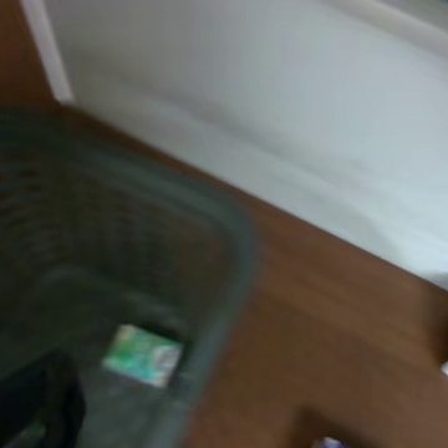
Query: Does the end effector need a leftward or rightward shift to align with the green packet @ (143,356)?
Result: Left
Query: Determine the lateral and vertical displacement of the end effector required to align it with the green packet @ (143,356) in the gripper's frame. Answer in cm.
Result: 16.6 centimeters left, then 28.1 centimeters down
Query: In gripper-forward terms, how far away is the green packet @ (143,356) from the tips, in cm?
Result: 29.2 centimeters
